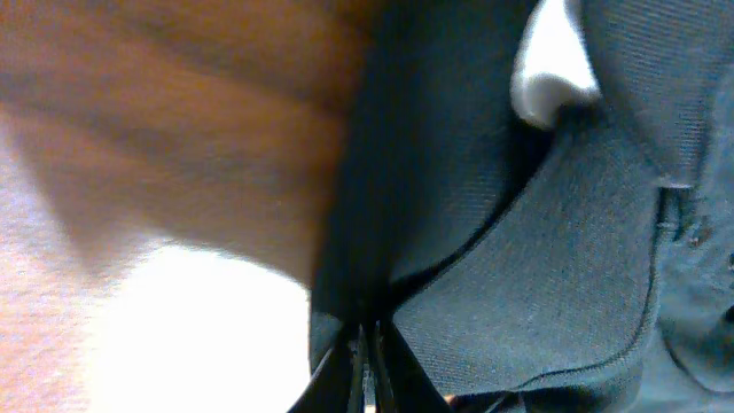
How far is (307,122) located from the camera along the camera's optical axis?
75 mm

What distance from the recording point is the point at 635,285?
11.9cm

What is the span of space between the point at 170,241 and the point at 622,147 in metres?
0.12

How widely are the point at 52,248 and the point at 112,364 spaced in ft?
0.11

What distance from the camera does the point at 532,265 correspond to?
4.09 inches

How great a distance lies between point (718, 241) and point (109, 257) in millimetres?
201

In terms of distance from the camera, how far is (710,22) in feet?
0.32

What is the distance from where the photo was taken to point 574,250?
0.11 m

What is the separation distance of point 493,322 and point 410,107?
0.07 meters

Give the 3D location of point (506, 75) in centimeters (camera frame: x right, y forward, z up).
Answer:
(3.1, 8.4, 3.0)

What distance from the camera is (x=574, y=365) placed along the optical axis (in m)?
0.12

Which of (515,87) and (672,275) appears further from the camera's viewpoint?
(672,275)

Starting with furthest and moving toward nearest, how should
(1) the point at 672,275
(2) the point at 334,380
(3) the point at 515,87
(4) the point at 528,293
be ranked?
(1) the point at 672,275
(4) the point at 528,293
(3) the point at 515,87
(2) the point at 334,380

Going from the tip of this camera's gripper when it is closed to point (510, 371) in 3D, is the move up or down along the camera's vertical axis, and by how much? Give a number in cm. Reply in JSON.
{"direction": "down", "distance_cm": 1.9}

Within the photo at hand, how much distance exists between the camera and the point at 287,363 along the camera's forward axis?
0.11m

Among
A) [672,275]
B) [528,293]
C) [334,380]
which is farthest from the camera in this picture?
[672,275]

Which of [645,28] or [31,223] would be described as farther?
[645,28]

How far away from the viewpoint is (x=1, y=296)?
0.07 metres

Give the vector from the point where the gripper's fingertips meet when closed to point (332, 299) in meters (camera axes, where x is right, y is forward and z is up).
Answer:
(-0.009, 0.002, 0.010)

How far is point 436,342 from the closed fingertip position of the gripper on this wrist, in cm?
2.4

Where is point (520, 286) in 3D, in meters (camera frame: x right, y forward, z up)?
(0.042, 0.105, -0.022)

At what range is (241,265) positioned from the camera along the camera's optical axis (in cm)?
8.5

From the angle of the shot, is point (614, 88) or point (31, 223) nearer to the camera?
point (31, 223)

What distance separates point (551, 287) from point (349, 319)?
59mm

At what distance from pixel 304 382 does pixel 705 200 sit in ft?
0.50

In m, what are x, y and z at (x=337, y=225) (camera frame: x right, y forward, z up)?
(-0.008, 0.088, -0.004)

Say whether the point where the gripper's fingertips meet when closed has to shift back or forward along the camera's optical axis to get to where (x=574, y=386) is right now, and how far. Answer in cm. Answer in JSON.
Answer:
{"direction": "forward", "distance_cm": 3.8}
